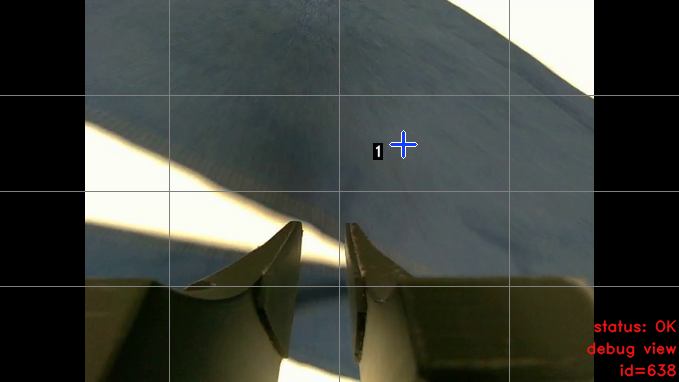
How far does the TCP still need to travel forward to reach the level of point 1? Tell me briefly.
That'd be 7.3 cm.
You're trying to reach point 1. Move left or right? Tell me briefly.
The answer is right.
